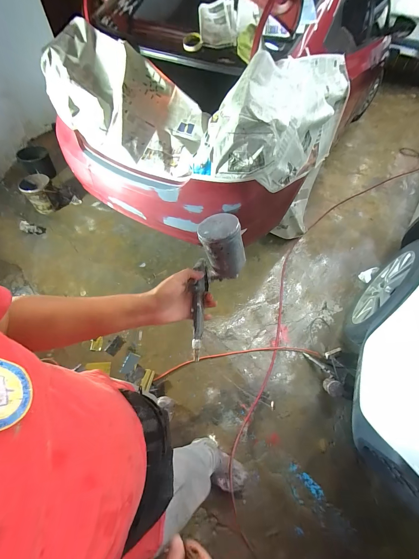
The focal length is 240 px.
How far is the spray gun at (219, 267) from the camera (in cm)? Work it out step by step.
Opposite edges: (213, 214), (197, 361)
Actual size ≈ 30.4 cm
Apparent size = sqrt((213 - 197)^2 + (361 - 214)^2) = 148 px
Distance from the camera = focal length * actual size / apparent size = 240 * 30.4 / 148 = 49.3 cm
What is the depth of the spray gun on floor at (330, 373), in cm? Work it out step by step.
Opposite edges: (336, 348), (336, 397)
Actual size ≈ 27.1 cm
Apparent size = 397 - 348 = 49 px
Distance from the camera = focal length * actual size / apparent size = 240 * 27.1 / 49 = 132.7 cm
